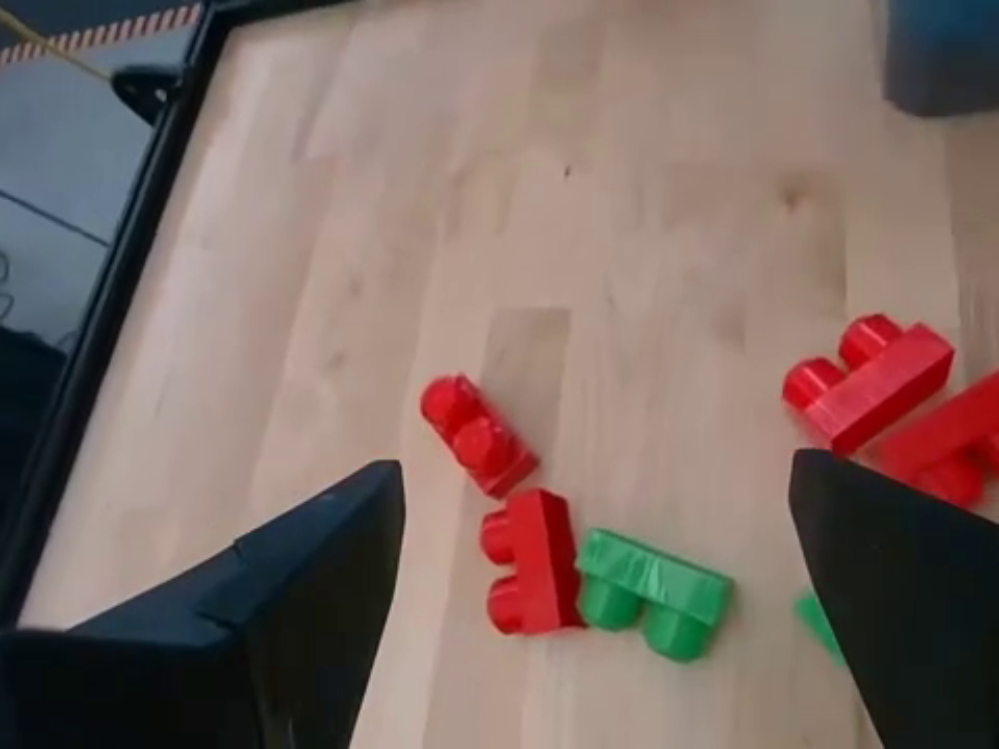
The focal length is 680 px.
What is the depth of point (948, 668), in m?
0.071
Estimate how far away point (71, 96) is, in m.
2.372
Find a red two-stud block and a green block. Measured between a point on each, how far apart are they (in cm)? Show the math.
Red two-stud block: at (852, 404), depth ≈ 28.0 cm
Green block: at (637, 579), depth ≈ 28.4 cm
Gap in the image plane ≈ 11.5 cm
Depth gap = 28.4 - 28.0 = 0.4 cm
Total distance = sqrt(gap in the image plane^2 + depth gap^2) = sqrt(11.5^2 + 0.4^2) = 11.5 cm
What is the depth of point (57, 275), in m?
2.025
